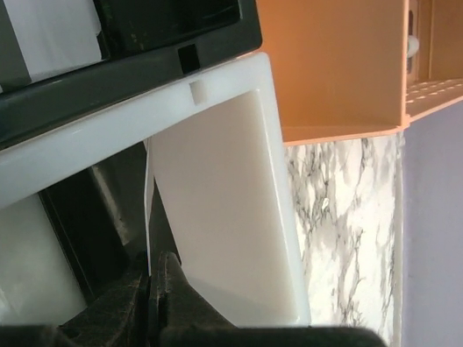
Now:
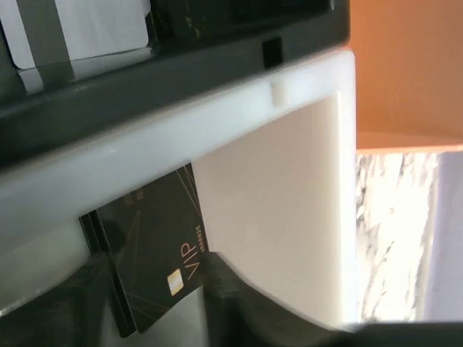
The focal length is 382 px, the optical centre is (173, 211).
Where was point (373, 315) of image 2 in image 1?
[350, 303]
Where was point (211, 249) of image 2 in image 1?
[176, 241]
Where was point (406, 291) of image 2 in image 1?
[381, 278]
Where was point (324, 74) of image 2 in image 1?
[240, 73]
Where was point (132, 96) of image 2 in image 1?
[65, 99]
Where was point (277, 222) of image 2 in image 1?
[225, 207]
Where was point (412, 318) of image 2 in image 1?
[391, 305]
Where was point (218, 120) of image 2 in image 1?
[144, 115]
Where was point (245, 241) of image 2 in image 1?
[201, 229]
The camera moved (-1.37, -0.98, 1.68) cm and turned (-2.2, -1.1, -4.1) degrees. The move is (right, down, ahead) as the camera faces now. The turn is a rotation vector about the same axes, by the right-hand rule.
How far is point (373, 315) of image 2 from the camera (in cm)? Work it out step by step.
Same point in image 1: (350, 303)
Lens distortion: small
Corrected for the turn = (350, 303) rotated by (2.2, 1.1, 4.1) degrees = (351, 301)
Parallax in x = 351 − 373 = -22 px
Pixels from centre = 351 − 173 = 178 px
Depth = (focal length × move right − pixels from centre × move ahead) ÷ parallax = (382 × (-1.37) − 178 × 1.68) ÷ (-22) = (-523.34 − 299.04) ÷ (-22) = -822.38 ÷ (-22) = 37.4 cm
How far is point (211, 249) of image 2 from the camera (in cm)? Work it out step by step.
Same point in image 1: (176, 241)
Lens distortion: small
Corrected for the turn = (176, 241) rotated by (2.2, 1.1, 4.1) degrees = (182, 227)
Parallax in x = 182 − 211 = -29 px
Pixels from centre = 182 − 173 = 9 px
Depth = (focal length × move right − pixels from centre × move ahead) ÷ parallax = (382 × (-1.37) − 9 × 1.68) ÷ (-29) = (-523.34 − 15.12) ÷ (-29) = -538.46 ÷ (-29) = 18.6 cm
